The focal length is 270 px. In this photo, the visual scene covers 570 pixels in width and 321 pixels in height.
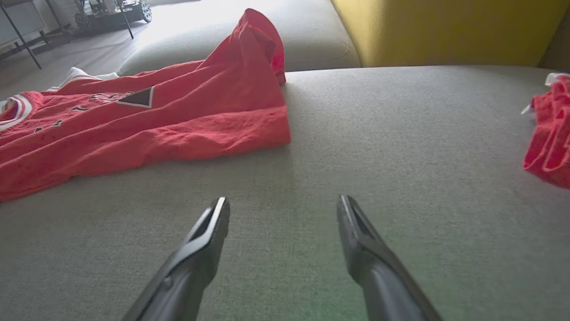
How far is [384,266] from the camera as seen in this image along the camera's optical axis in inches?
2.88

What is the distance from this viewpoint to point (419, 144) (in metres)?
0.233

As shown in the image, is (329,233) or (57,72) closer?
(329,233)

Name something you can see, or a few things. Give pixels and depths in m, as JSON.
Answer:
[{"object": "yellow panel", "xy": [446, 8], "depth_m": 0.456}, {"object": "jersey", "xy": [148, 121], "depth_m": 0.254}]

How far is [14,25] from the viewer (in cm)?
190.3

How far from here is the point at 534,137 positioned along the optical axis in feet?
0.610

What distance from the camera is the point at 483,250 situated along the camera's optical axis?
155 millimetres

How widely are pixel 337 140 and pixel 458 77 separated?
8.95 inches

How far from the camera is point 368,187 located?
19.8 centimetres

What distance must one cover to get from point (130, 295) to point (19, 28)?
117.84 inches

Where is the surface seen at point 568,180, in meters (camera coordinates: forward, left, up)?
(0.151, -0.165, -0.011)

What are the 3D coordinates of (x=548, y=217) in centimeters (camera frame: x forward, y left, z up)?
(17.0, -17.3, -3.7)

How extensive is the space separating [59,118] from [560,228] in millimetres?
491

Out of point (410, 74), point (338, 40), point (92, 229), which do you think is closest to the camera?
point (92, 229)

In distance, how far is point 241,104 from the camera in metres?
0.272

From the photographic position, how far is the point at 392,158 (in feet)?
0.726

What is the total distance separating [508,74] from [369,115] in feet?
0.789

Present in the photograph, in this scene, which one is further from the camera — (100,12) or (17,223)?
(100,12)
